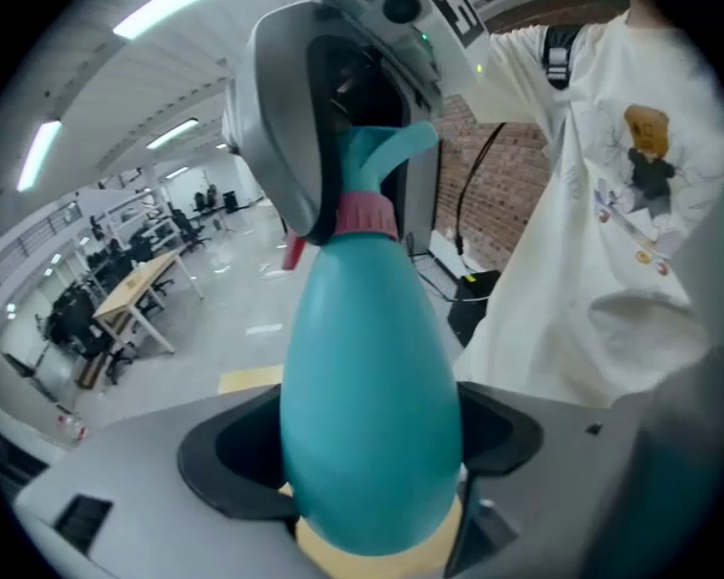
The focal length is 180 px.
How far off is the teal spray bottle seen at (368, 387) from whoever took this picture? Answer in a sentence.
The teal spray bottle seen at (368, 387) has a depth from the camera of 5.3 centimetres.
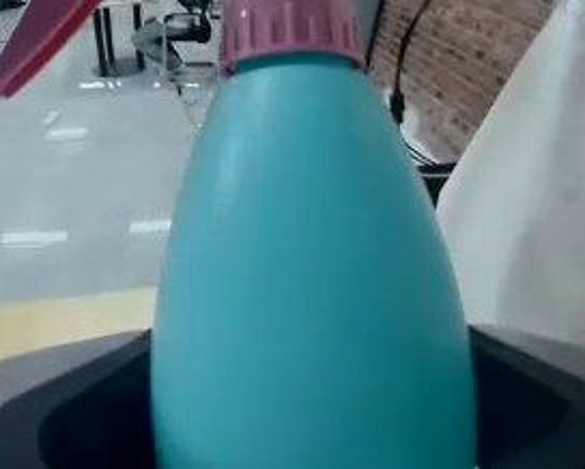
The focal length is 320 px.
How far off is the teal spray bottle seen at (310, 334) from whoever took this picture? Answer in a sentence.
The teal spray bottle seen at (310, 334) has a depth from the camera of 6.0 centimetres.
